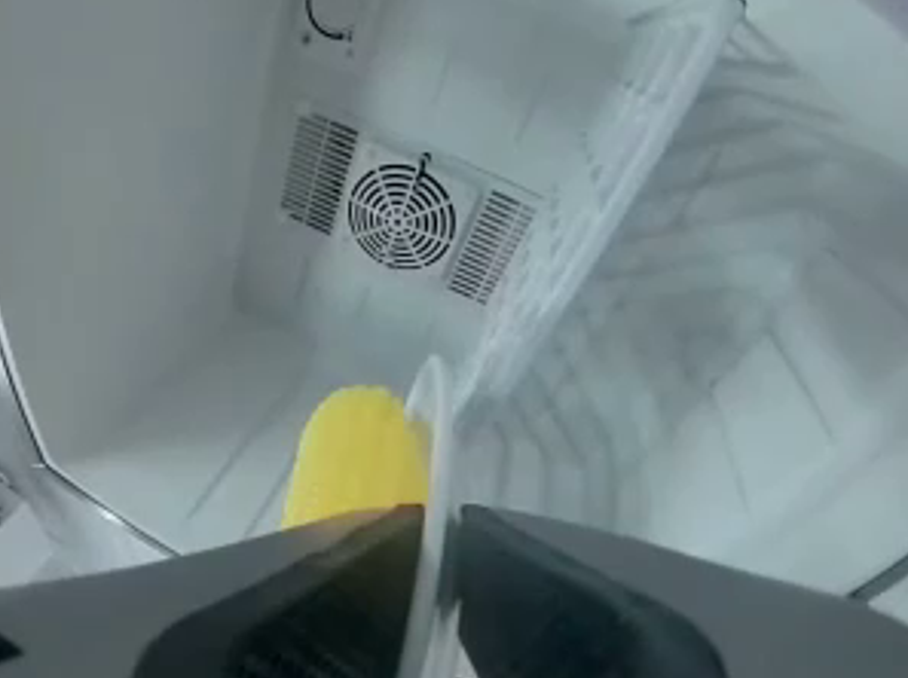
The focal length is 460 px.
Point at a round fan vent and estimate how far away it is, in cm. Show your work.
Location: (402, 206)
Opposite edges: (394, 167), (409, 270)
Size in pixels = √((409 − 394)² + (270 − 167)²) = 104 px
Real size ≈ 7.8 cm
Distance = focal length × real size / size in pixels = 460 × 7.8 / 104 = 34.5 cm
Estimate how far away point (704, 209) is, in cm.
28.4
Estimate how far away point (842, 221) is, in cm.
22.6
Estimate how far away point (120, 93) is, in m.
0.20
